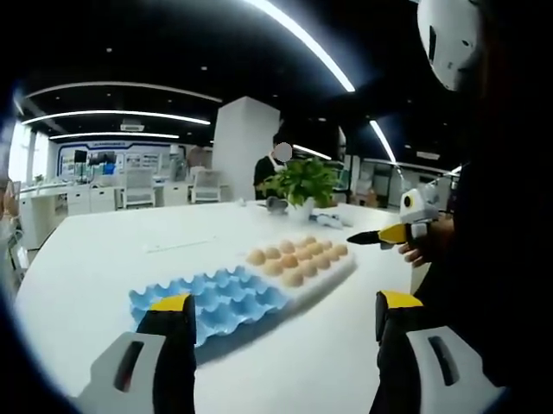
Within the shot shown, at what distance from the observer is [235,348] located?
18.7 centimetres

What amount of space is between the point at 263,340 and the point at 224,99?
14.579 ft

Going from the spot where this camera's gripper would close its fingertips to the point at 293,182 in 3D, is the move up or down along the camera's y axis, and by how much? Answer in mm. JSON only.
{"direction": "up", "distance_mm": 189}

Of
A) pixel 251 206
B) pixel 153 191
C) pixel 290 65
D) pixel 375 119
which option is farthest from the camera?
pixel 375 119

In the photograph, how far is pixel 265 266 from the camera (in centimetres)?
35.7

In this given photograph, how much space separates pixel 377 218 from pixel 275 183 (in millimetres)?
824

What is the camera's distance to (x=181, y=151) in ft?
19.67

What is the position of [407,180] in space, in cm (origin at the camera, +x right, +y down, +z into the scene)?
(419.2, -100.3, 511.9)

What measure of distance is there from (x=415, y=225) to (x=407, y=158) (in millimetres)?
6618

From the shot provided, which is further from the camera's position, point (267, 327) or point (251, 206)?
point (251, 206)

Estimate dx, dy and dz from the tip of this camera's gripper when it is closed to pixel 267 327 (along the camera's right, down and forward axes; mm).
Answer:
(-22, 128, 113)

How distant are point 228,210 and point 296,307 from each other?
843mm

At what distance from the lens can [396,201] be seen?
5.46 m

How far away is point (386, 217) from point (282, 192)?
0.93 meters

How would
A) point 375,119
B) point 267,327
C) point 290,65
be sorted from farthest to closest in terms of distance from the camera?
point 375,119 > point 290,65 > point 267,327

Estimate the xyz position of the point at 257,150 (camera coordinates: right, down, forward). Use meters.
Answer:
(-0.518, -1.221, 3.582)

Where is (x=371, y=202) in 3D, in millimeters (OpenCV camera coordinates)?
(3097, -286, 5956)

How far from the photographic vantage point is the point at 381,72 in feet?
6.31

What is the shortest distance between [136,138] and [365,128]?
751.4cm

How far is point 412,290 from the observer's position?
0.33m

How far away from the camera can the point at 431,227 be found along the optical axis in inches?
9.88

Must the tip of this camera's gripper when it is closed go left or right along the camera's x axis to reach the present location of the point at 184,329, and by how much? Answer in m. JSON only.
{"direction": "left", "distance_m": 0.045}

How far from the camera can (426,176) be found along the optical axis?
4665mm

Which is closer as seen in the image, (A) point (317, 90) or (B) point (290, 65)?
(B) point (290, 65)

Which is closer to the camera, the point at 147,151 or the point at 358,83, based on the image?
the point at 358,83

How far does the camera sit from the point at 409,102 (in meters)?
2.48

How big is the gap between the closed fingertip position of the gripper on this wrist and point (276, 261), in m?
0.25
